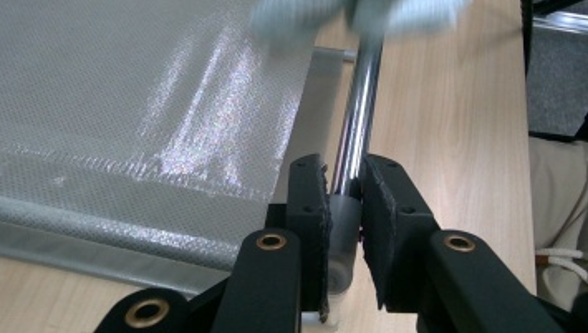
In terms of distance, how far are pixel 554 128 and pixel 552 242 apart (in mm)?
861

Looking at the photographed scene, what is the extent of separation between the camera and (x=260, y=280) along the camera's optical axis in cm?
6.1

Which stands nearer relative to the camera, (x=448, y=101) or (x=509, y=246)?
(x=509, y=246)

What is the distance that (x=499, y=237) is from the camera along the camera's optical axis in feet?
0.96

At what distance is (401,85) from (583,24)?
4.268ft

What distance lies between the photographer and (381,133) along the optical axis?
343 mm

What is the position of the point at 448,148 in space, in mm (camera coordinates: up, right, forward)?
(17, 146, 333)

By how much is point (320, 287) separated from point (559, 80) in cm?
138.2

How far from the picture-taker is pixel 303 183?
9.2 cm

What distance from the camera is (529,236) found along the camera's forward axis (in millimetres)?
292

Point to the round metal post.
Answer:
(358, 120)

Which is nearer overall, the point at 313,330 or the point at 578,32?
the point at 313,330

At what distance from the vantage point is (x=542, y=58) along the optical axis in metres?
1.16

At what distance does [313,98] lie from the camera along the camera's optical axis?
0.36m

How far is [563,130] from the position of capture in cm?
103.9

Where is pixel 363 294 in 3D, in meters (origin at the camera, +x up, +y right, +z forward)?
(-0.100, 0.055, 0.281)

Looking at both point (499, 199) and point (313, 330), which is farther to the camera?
point (499, 199)

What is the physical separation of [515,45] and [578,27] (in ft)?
3.82
